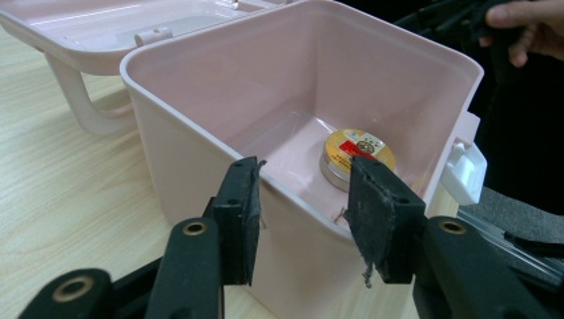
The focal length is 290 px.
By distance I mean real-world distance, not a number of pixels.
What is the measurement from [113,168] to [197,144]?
0.175 meters

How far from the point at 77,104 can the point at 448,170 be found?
0.865ft

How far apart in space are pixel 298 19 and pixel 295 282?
8.76 inches

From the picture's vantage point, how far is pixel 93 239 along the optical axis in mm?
201

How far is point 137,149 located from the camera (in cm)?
26.4

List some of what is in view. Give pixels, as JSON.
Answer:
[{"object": "round tin", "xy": [357, 156]}]

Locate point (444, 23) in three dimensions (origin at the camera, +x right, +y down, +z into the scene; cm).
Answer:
(17.4, -14.6, 30.6)

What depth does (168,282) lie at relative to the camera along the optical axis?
53 mm

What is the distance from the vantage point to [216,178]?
0.395ft

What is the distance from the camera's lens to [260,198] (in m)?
0.101

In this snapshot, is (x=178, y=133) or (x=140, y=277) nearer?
(x=140, y=277)

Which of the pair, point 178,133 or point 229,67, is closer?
point 178,133

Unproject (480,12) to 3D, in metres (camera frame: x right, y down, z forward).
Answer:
(0.187, -0.138, 0.269)

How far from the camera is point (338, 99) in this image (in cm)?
30.8

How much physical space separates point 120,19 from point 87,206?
0.184m

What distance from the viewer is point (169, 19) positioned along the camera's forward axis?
305 mm

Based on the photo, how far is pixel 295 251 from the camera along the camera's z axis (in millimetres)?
108

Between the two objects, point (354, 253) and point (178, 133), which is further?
point (178, 133)
